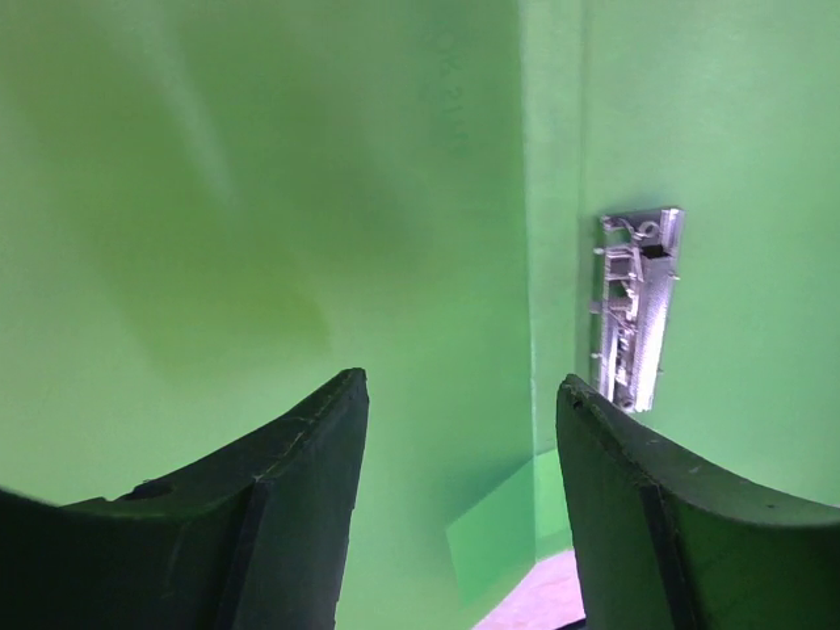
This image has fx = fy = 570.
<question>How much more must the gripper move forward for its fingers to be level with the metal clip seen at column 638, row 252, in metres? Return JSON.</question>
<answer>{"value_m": 0.067}</answer>
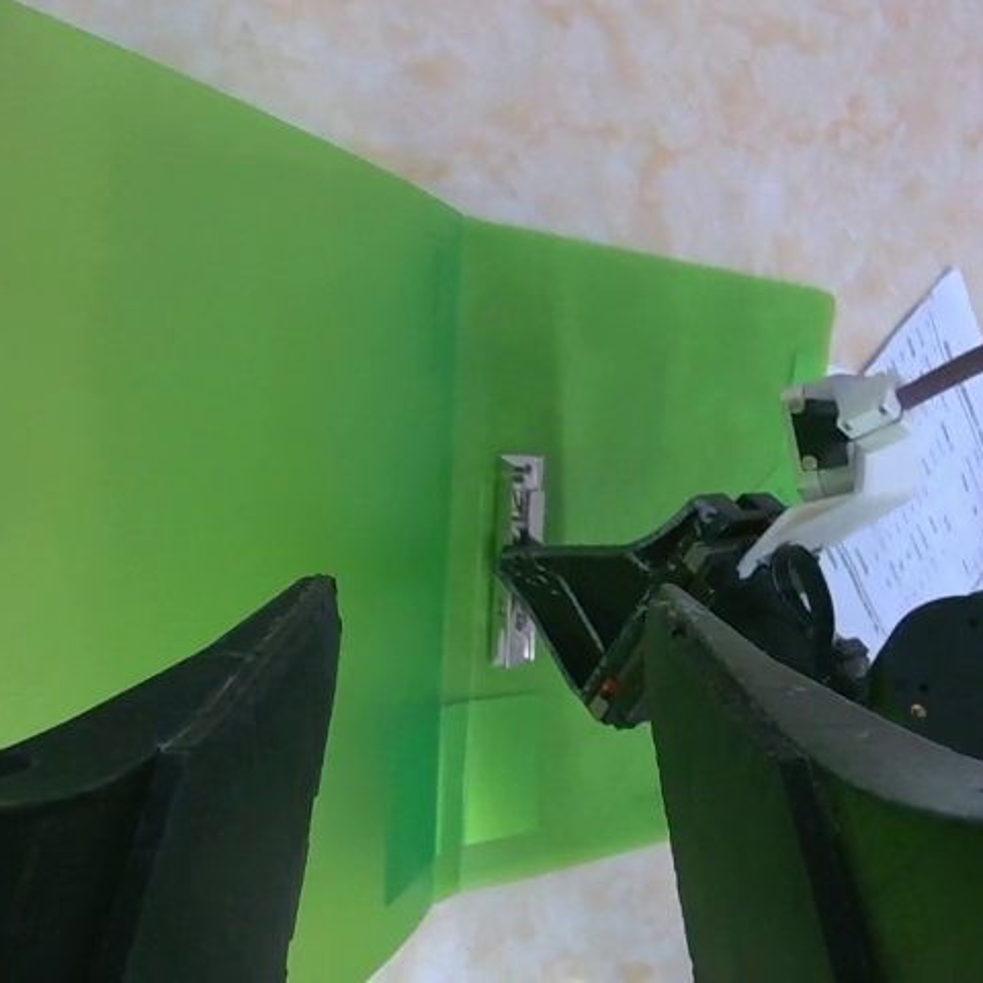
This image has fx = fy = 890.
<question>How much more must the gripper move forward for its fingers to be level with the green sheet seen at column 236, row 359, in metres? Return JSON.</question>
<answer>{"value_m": 0.182}</answer>
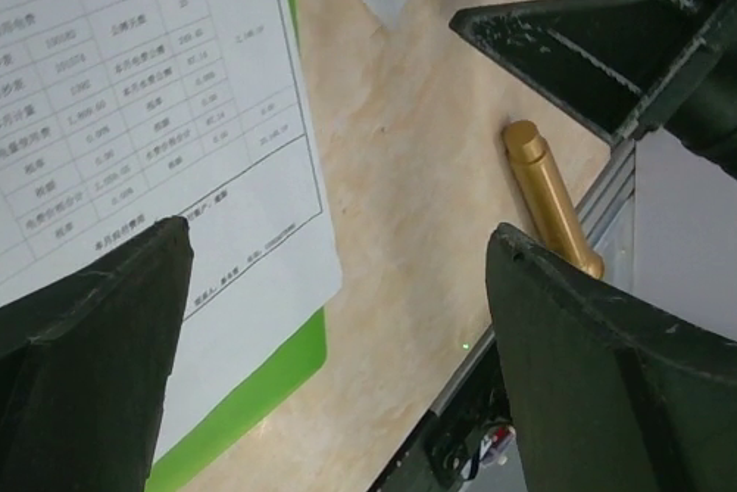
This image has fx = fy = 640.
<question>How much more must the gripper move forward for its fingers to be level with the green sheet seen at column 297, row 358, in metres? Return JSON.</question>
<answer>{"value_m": 0.063}</answer>
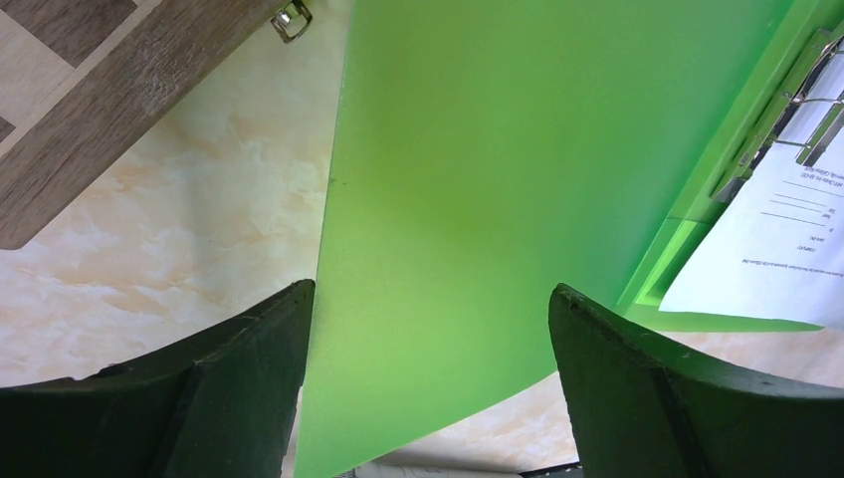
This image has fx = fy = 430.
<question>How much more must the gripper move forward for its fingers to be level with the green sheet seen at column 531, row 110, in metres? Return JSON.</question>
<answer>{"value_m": 0.094}</answer>
